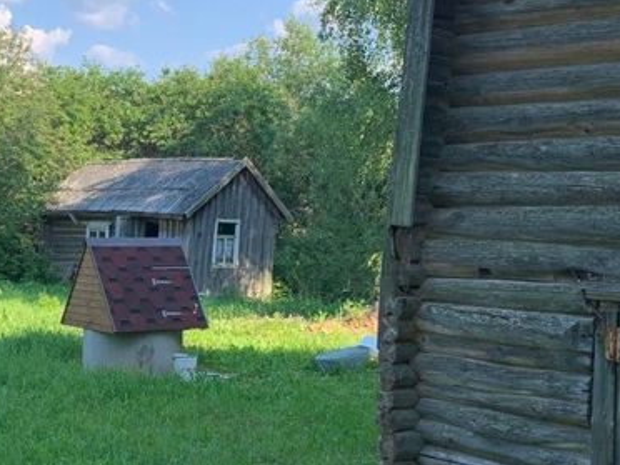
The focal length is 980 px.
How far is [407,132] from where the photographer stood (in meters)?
6.87

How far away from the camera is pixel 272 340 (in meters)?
17.7

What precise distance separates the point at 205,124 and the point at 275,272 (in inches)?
502

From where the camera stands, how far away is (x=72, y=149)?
106 ft

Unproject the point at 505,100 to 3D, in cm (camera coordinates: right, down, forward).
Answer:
(126, -85, 675)

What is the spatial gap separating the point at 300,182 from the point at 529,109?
28.8m

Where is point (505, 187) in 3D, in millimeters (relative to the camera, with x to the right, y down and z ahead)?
(1253, -284, 6684)

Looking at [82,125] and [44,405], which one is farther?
[82,125]

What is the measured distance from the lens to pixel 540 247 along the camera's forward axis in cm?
651

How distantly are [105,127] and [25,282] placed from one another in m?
13.5

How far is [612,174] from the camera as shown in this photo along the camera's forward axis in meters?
6.22

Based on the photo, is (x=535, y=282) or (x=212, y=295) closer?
(x=535, y=282)

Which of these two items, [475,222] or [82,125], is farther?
[82,125]

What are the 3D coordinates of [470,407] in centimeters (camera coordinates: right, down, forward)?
(108, 120, 685)

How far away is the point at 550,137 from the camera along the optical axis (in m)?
6.52

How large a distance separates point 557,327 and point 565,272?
0.35 metres

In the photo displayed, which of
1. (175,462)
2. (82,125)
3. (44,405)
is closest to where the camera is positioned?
(175,462)

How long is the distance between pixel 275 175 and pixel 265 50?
19.0 meters

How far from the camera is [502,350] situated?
6673mm

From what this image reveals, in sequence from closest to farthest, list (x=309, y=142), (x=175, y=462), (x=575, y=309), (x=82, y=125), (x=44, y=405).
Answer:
(x=575, y=309), (x=175, y=462), (x=44, y=405), (x=309, y=142), (x=82, y=125)

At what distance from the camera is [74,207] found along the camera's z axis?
95.6 feet

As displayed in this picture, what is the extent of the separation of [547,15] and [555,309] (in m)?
1.86

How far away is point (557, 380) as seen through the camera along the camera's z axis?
639 cm
